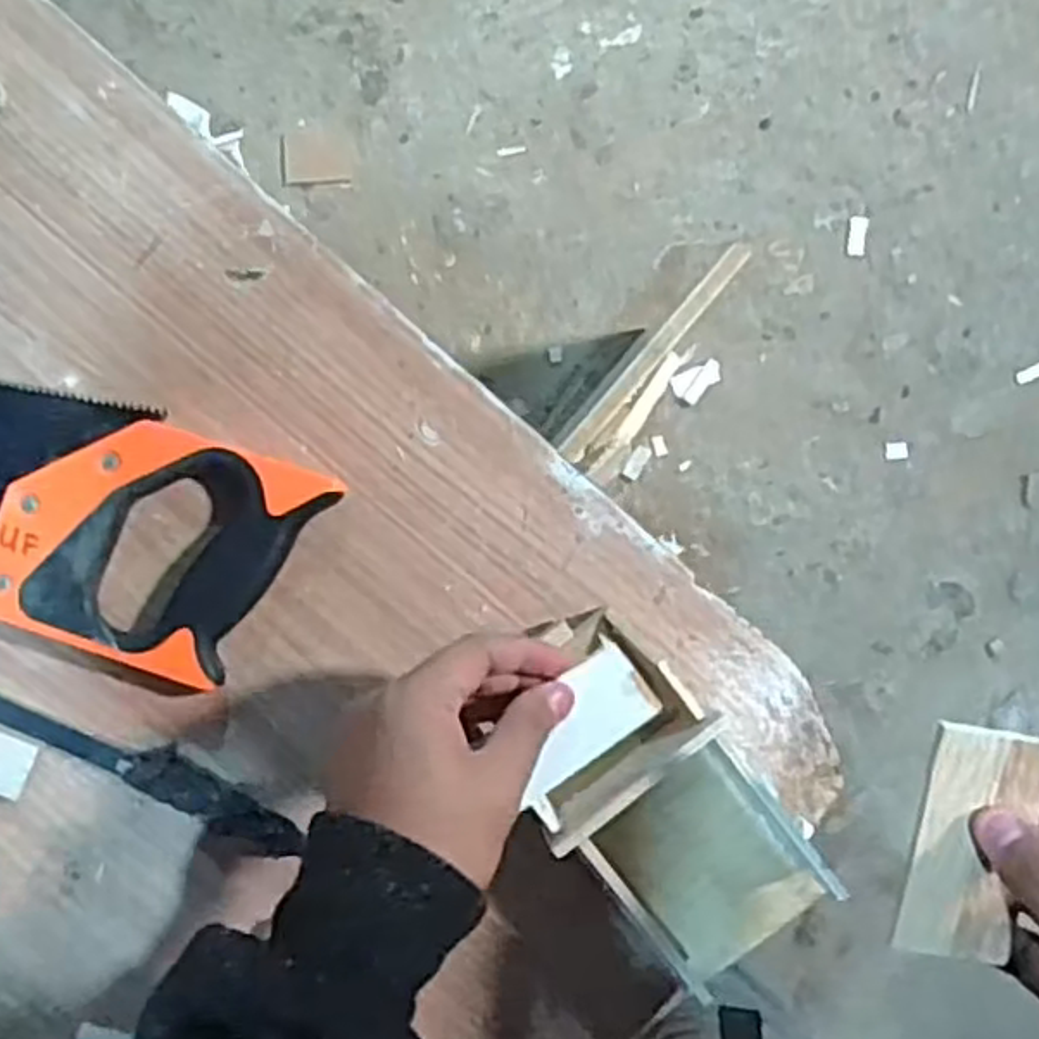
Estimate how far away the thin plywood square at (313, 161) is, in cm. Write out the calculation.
Edges: (281, 156), (354, 156)
True size ~ 8.8 cm
Size in pixels = 354 - 281 = 73 px
Focal length ~ 1050 px
Depth = focal length * true size / size in pixels = 1050 * 8.8 / 73 = 126.6 cm
